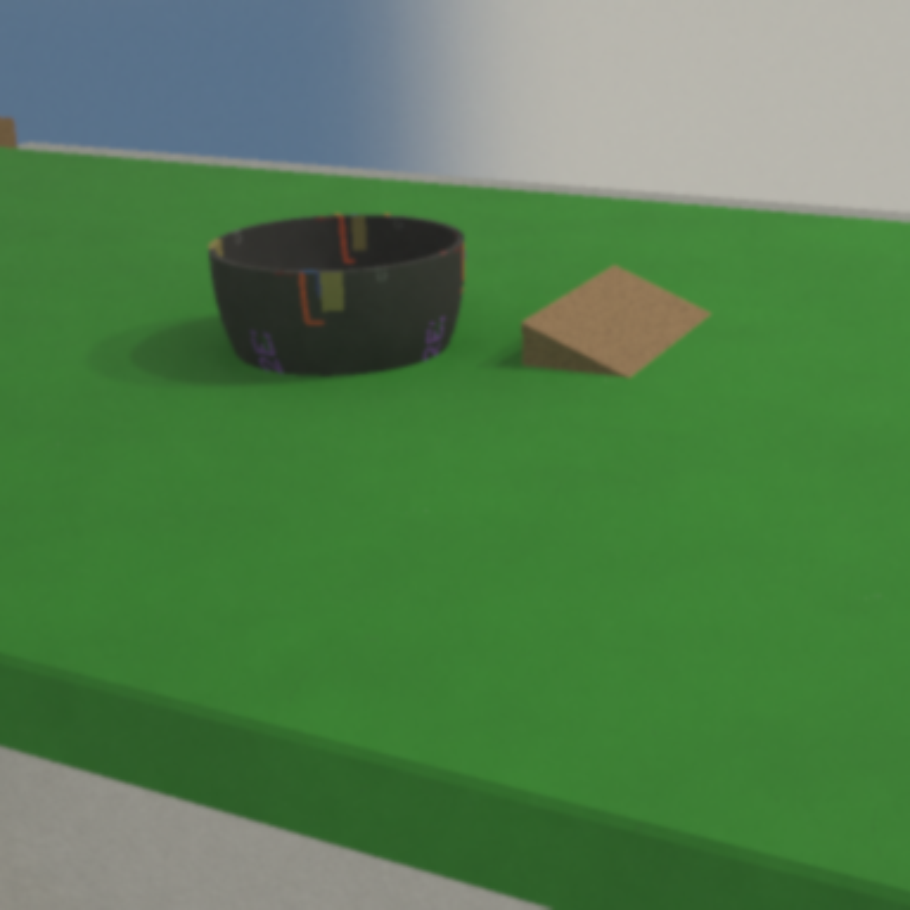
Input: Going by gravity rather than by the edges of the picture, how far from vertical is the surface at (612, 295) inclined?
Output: approx. 69°
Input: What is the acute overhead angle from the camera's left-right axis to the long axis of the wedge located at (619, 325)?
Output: approx. 63°
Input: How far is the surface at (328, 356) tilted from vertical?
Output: approx. 17°
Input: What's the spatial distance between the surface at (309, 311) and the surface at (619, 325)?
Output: approx. 13.3 centimeters
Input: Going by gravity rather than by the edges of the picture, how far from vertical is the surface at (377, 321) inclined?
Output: approx. 9°
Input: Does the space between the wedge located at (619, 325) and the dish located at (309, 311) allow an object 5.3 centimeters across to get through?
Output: no
